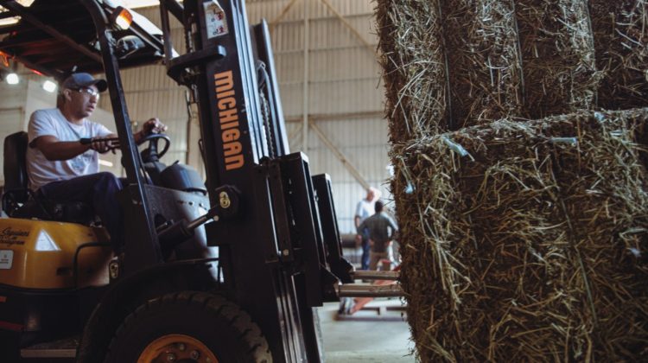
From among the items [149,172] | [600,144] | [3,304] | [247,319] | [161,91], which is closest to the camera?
[600,144]

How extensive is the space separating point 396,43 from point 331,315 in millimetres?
6782

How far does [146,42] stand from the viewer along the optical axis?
158 inches

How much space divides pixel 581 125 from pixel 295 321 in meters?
1.87

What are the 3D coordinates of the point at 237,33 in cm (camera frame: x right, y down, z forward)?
(-54, -93, 295)

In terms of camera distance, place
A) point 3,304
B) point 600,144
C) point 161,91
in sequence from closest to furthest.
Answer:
point 600,144, point 3,304, point 161,91

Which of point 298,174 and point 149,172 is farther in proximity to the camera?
point 149,172

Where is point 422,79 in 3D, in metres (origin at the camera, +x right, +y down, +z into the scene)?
(0.55, -0.56, 2.60)

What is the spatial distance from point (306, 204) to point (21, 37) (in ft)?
9.73

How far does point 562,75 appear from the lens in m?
2.54

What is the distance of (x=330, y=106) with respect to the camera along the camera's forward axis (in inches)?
744

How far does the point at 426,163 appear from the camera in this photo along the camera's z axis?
88.4 inches

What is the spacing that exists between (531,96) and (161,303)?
7.79ft

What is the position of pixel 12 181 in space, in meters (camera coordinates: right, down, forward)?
(-2.48, 0.00, 3.75)

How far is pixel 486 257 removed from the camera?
219 cm

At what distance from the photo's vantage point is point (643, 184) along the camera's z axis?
6.79ft

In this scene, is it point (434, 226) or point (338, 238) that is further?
point (338, 238)

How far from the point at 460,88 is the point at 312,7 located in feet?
58.4

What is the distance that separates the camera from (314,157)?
18797 mm

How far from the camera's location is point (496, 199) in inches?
85.9

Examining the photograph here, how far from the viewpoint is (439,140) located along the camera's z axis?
7.43 ft

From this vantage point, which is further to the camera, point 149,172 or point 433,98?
point 149,172

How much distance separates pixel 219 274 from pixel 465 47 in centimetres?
202
